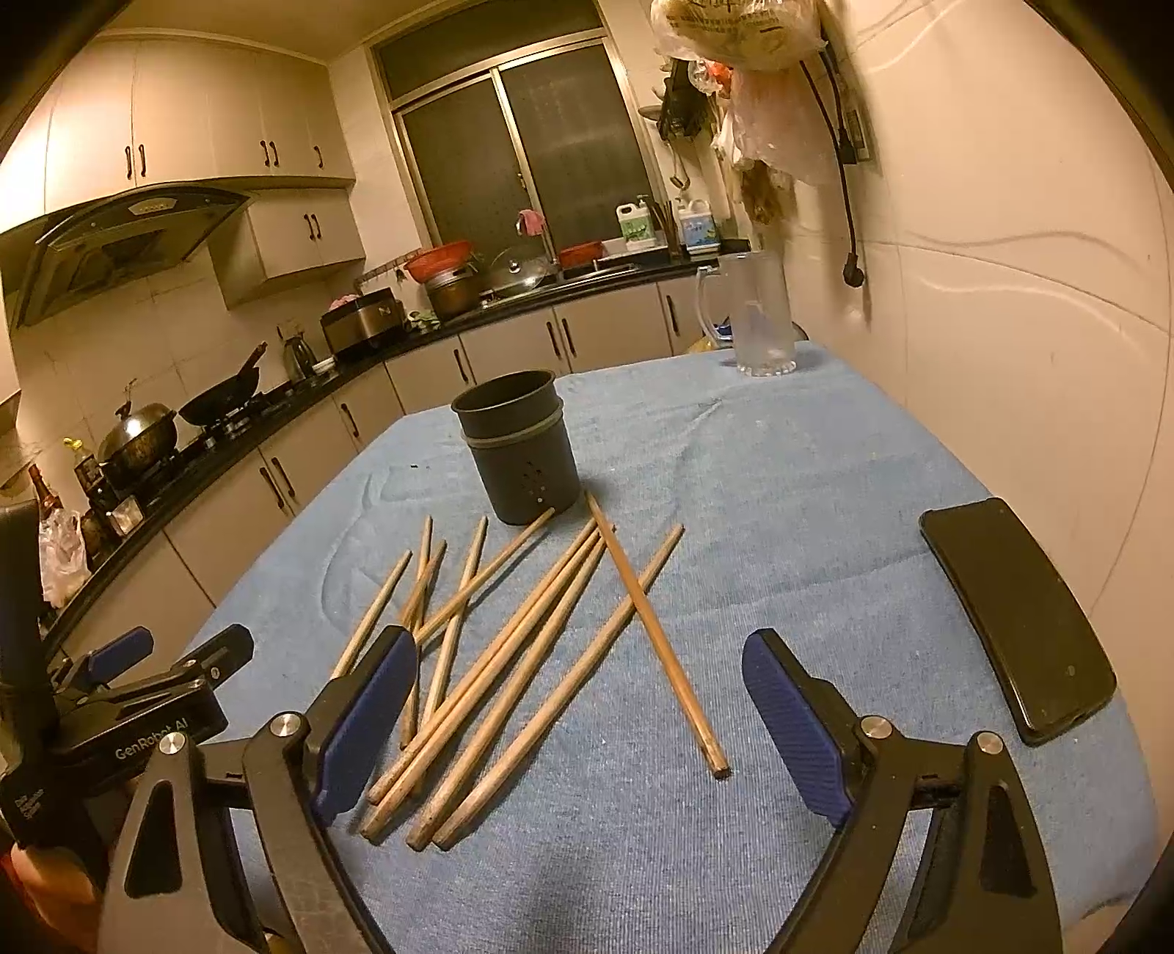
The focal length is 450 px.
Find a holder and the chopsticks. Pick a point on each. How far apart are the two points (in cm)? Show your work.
Holder: pixel (517, 459), depth ≈ 32.1 cm
Chopsticks: pixel (524, 671), depth ≈ 22.1 cm
Difference in the image plane ≈ 12.0 cm
Depth difference = 32.1 - 22.1 = 10.0 cm
Total distance = √(difference in the image plane² + depth difference²) = √(12.0² + 10.0²) = 15.6 cm
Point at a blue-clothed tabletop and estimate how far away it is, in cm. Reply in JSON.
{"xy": [807, 513], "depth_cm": 27.4}
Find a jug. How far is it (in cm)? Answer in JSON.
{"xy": [759, 315], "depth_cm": 46.9}
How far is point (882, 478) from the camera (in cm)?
28.0
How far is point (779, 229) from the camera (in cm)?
90.0
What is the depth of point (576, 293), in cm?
142.1
